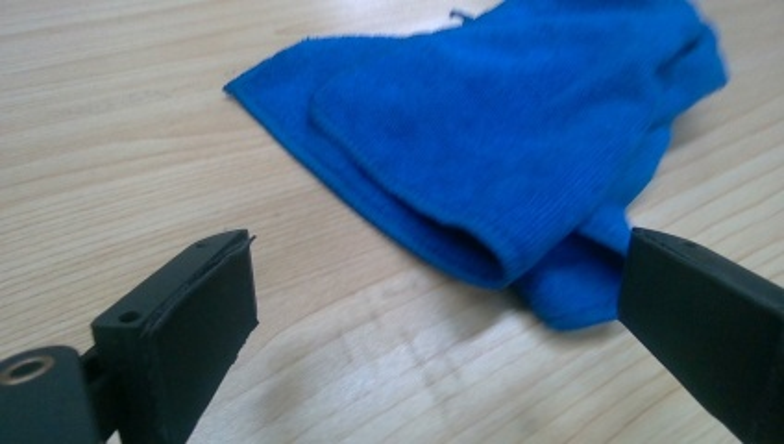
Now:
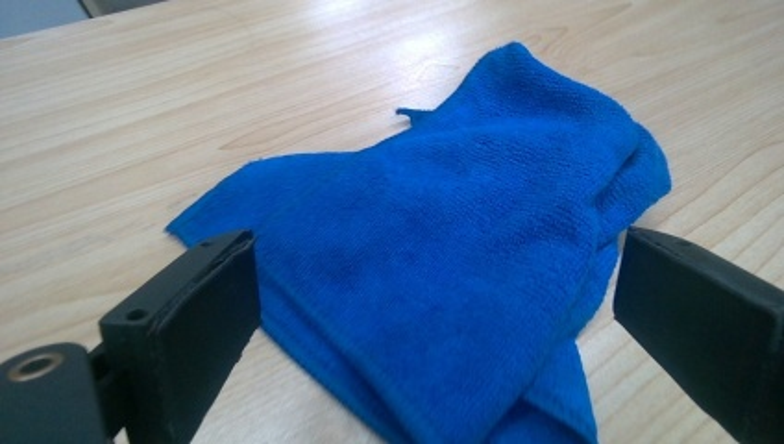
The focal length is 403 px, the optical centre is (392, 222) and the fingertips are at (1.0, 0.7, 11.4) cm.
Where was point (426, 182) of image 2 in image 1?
[485, 58]
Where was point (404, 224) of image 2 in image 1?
[463, 91]
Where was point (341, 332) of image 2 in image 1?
[396, 181]
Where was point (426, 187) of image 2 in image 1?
[486, 62]
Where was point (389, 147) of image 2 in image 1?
[446, 33]
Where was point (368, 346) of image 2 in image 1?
[424, 191]
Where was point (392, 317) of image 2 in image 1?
[449, 169]
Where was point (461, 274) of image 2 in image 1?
[517, 137]
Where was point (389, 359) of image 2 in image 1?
[446, 199]
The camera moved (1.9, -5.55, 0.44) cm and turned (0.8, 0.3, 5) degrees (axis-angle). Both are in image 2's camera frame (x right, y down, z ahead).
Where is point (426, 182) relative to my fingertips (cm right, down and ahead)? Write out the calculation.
Match in image 1: (485, 58)
Lens distortion: small
Without the rotation = (485, 58) rotated by (-0.8, -0.3, -5) degrees = (468, 57)
Shift in y = 57 - 182 = -125 px
Pixels from centre = 57 - 222 = -165 px
Depth = (focal length * move down - pixels from centre * move ahead) / shift = (403 * (-5.55) - (-165) * 0.44) / (-125) = (-2236.65 - (-72.6)) / (-125) = -2164.05 / (-125) = 17.3 cm
Right of the camera = (x - centre x) * depth / focal length = (426 - 392) * 17.3 / 403 = 1.5 cm
Down from the camera = (y - centre y) * depth / focal length = (182 - 222) * 17.3 / 403 = -1.7 cm
Offset = (right, down, depth) - fingertips = (1.5, -1.7, 17.3) - (1.0, 0.7, 11.4) = (0.5, -2.4, 5.9) cm
Would closing now pinch that exact spot? no
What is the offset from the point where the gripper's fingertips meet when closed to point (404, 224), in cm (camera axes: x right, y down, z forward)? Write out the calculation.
Match in image 1: (463, 91)
Lens distortion: small
Without the rotation = (463, 91) rotated by (-0.8, -0.3, -5) degrees = (449, 92)
Shift in y = 92 - 224 = -132 px
Pixels from centre = 92 - 222 = -130 px
Depth = (focal length * move down - pixels from centre * move ahead) / shift = (403 * (-5.55) - (-130) * 0.44) / (-132) = (-2236.65 - (-57.2)) / (-132) = -2179.45 / (-132) = 16.5 cm
Right of the camera = (x - centre x) * depth / focal length = (404 - 392) * 16.5 / 403 = 0.5 cm
Down from the camera = (y - centre y) * depth / focal length = (224 - 222) * 16.5 / 403 = 0.1 cm
Offset = (right, down, depth) - fingertips = (0.5, 0.1, 16.5) - (1.0, 0.7, 11.4) = (-0.5, -0.6, 5.1) cm
Would closing now pinch that exact spot? no
